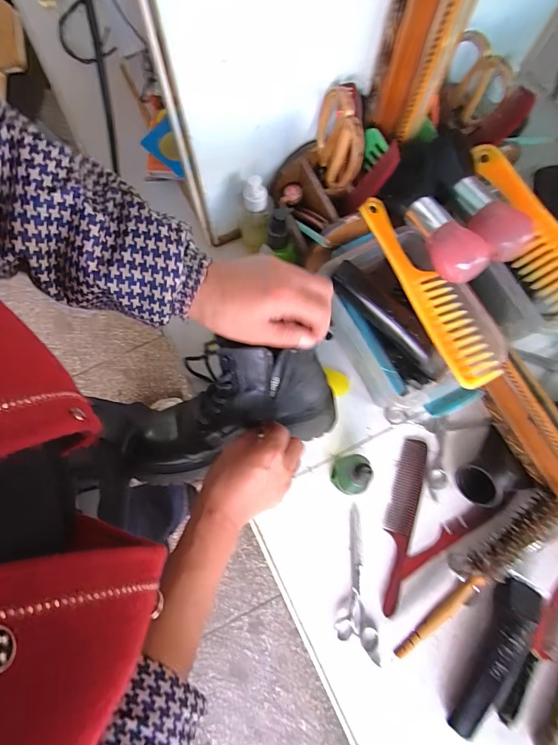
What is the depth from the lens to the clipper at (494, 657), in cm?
41.5
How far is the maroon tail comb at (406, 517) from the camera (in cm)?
47.0
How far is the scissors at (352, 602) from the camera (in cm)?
45.3
